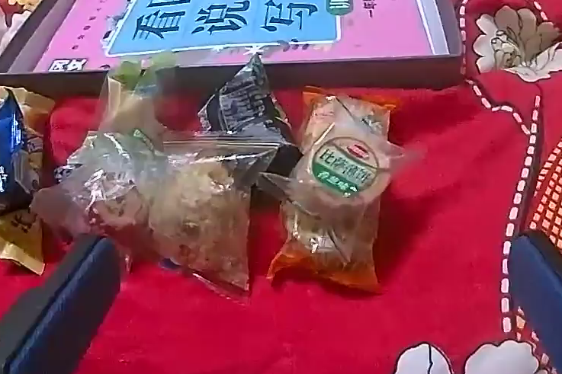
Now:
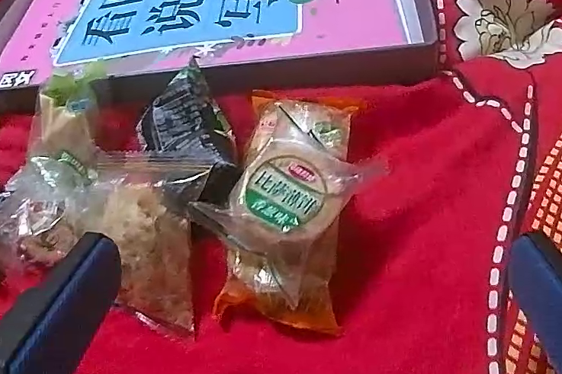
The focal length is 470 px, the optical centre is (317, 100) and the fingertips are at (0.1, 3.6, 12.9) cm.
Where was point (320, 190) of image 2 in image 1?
[373, 165]
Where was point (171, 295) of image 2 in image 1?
[231, 257]
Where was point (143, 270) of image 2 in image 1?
[211, 232]
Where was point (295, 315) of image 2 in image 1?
[343, 274]
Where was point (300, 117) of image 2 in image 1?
[353, 108]
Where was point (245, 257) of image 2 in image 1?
[304, 223]
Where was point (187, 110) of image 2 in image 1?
[251, 98]
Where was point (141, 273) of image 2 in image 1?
[208, 235]
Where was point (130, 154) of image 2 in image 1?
[198, 133]
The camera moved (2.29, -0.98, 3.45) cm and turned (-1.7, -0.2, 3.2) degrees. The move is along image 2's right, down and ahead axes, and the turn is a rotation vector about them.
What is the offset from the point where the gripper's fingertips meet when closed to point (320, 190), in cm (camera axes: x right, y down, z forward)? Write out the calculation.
Same point in image 1: (373, 165)
Lens distortion: small
With the camera's turn undone = (373, 165) rotated by (1.7, 0.2, -3.2) degrees = (378, 148)
Shift in x = 378 − 320 = 58 px
Pixels from centre = 378 − 317 = 61 px
Depth = (focal length × move right − pixels from centre × move ahead) ÷ shift = (470 × 2.29 − 61 × 3.45) ÷ 58 = (1076.3 − 210.45) ÷ 58 = 865.85 ÷ 58 = 14.9 cm
Right of the camera = (x − centre x) × depth ÷ focal length = (320 − 317) × 14.9 ÷ 470 = 0.1 cm
Down from the camera = (y − centre y) × depth ÷ focal length = (190 − 100) × 14.9 ÷ 470 = 2.9 cm
From the fingertips = (right, down, depth) − fingertips = (0.1, 2.9, 14.9) − (0.1, 3.6, 12.9) = (0.0, -0.7, 2.0) cm
Would the fingertips close on that exact spot? no
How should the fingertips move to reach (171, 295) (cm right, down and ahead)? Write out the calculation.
Same point in image 1: (231, 257)
Lens distortion: too large to triangulate
Estimated depth ≈ 16.1 cm
Right of the camera ≈ -5.5 cm
Down from the camera ≈ 7.4 cm
From the fingertips = (right, down, depth) − fingertips = (-5.5, 7.4, 16.1) − (0.1, 3.6, 12.9) = (-5.6, 3.8, 3.2) cm
Would the fingertips close on that exact spot? no
